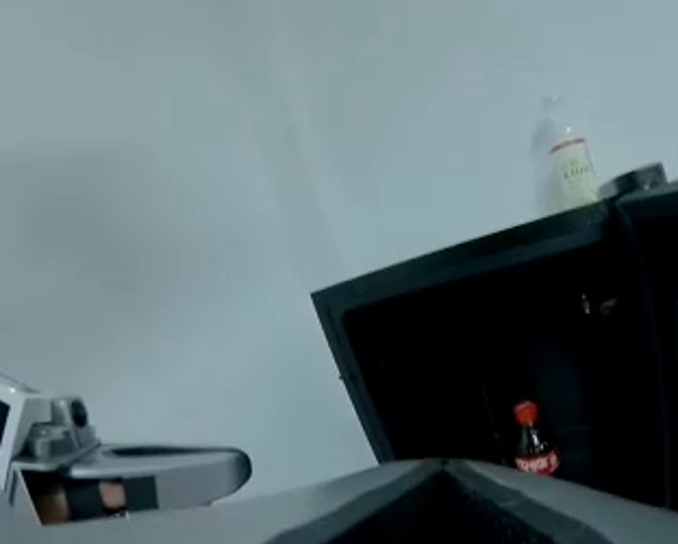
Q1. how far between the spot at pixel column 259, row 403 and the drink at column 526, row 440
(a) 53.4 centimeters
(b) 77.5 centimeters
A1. a

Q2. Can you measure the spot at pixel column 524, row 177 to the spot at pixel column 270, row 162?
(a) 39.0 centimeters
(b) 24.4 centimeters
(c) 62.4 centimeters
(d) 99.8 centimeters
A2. c

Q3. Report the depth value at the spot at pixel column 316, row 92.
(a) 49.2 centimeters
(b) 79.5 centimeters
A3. b

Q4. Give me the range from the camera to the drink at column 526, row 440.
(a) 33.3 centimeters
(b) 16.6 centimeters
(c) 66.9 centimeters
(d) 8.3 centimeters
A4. a

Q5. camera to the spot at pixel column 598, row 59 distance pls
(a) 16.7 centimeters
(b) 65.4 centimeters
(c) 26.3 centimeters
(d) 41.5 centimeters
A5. d

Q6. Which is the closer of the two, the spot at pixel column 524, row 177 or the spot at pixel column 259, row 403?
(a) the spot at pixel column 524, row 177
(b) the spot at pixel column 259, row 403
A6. a

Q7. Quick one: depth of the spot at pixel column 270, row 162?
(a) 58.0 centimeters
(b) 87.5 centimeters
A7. b

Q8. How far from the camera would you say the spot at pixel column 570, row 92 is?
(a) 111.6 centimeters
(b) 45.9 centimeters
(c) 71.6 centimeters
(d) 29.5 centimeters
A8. b

